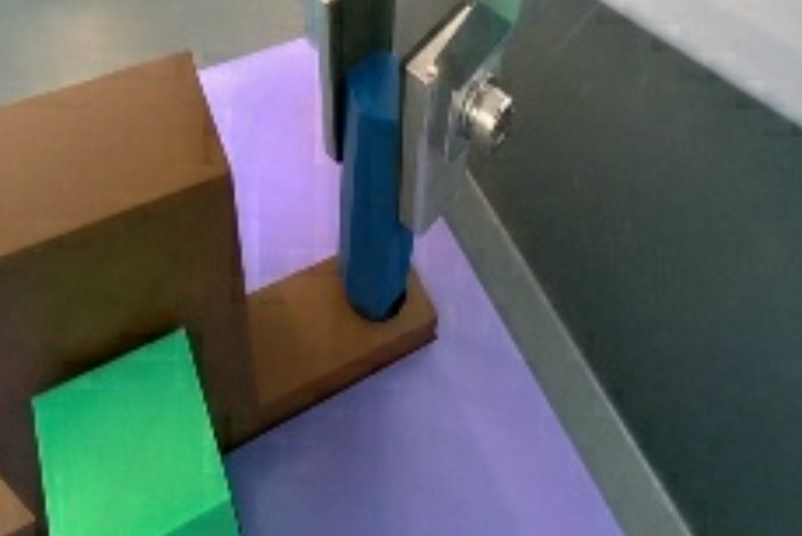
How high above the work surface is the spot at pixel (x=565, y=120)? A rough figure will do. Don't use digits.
Zero centimetres
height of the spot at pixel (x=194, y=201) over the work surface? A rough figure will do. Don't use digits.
Seven centimetres
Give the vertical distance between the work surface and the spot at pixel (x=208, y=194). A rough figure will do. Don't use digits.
Seven centimetres
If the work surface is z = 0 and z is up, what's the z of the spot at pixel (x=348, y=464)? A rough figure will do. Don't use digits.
Zero centimetres
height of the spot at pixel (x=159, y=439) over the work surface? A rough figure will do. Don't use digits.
Five centimetres
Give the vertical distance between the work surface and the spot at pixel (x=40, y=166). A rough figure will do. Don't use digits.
Eight centimetres
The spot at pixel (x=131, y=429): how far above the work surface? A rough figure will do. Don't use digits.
Five centimetres
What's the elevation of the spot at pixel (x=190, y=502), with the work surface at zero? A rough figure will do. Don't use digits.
Five centimetres
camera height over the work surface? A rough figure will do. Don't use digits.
Fifteen centimetres
